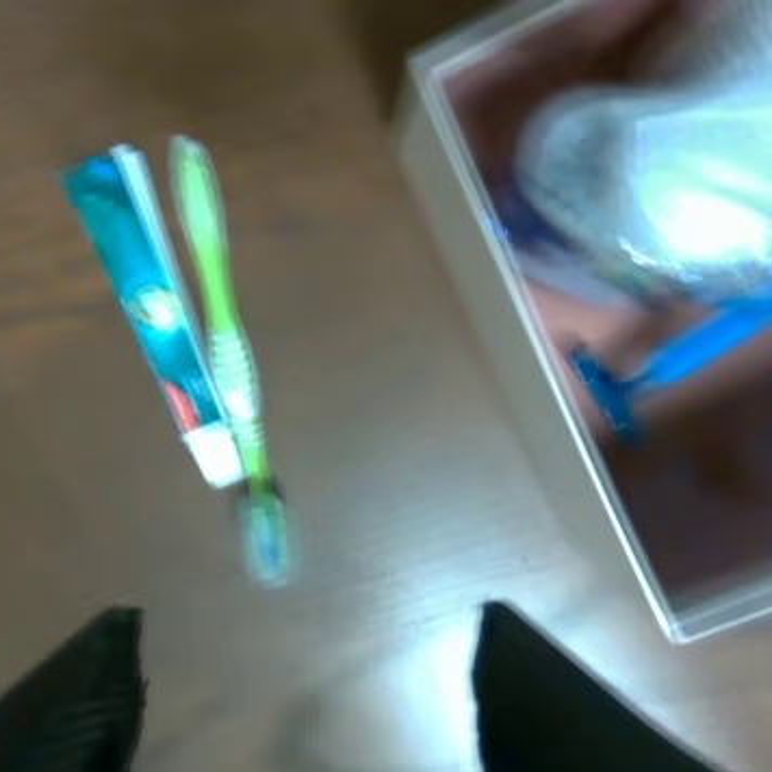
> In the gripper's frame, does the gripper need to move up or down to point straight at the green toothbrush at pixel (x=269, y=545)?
Go down.
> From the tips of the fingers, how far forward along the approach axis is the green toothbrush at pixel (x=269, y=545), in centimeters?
Estimated 18cm.
